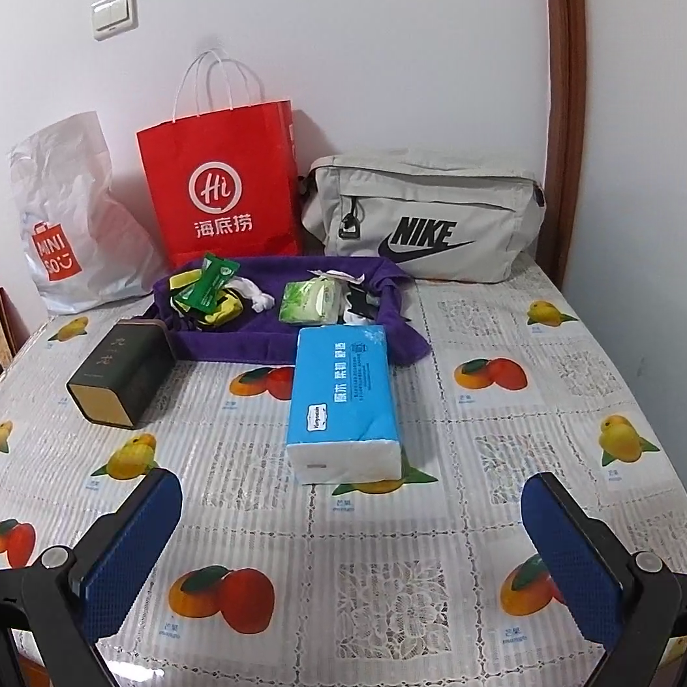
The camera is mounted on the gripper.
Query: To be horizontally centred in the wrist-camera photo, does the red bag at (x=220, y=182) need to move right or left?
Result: right
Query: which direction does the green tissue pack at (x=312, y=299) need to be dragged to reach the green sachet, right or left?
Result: left
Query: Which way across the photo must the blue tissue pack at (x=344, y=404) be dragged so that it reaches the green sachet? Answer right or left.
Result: left
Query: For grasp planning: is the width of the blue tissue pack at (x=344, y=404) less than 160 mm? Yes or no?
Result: yes
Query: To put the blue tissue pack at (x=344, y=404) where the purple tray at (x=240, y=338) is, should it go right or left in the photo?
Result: left
